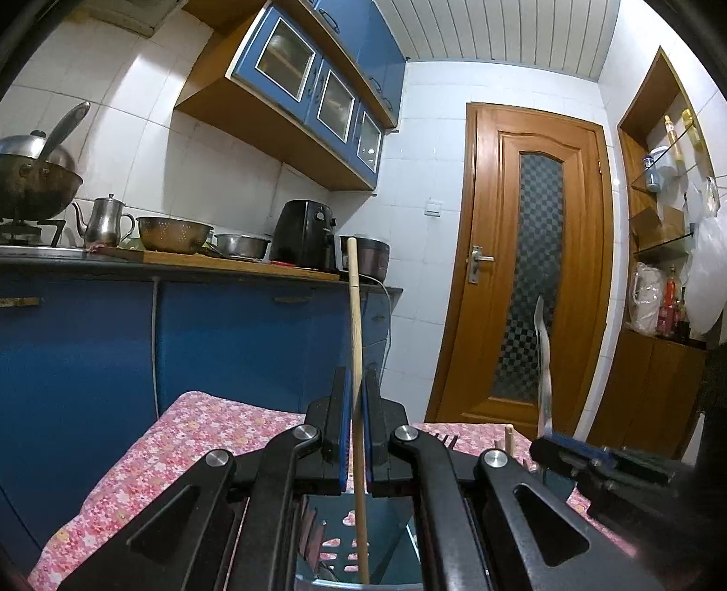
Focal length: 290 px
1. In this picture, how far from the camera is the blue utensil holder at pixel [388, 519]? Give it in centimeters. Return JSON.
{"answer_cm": 12.8}
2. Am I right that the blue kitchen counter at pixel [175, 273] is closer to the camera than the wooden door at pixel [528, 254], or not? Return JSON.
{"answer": true}
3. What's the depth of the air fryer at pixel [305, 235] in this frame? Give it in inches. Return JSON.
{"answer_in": 41.3}
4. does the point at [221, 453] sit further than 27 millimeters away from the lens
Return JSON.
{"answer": true}
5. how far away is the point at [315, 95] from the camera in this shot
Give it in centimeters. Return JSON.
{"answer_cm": 89.5}
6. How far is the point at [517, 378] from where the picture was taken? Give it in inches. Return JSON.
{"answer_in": 49.2}
